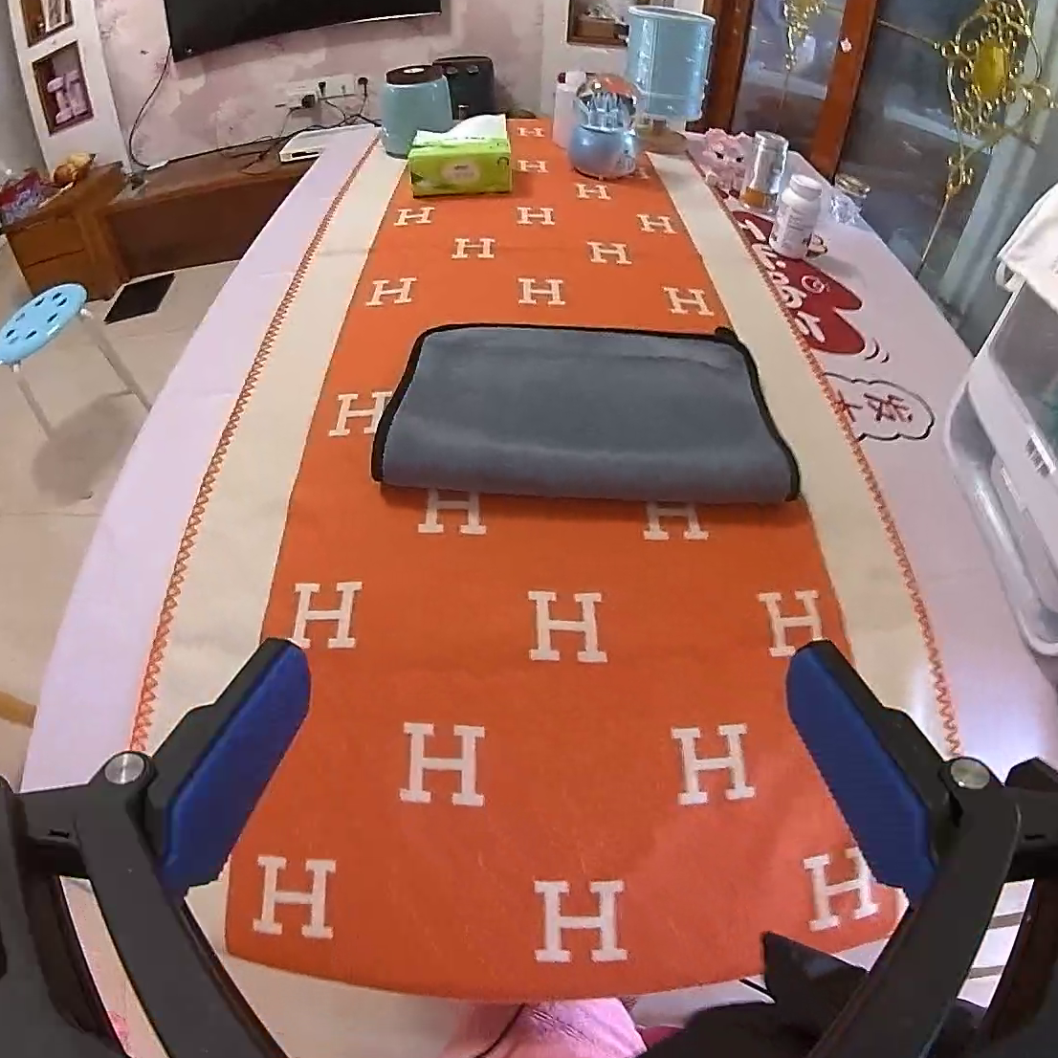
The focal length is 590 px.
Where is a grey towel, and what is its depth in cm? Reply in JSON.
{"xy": [582, 412], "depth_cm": 43.7}
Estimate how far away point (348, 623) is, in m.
0.34
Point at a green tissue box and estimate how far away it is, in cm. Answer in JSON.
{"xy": [460, 164], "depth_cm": 67.2}
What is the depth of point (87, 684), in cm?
29.1
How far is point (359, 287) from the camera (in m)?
0.56
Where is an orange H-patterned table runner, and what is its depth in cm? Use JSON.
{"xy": [546, 694], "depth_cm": 31.8}
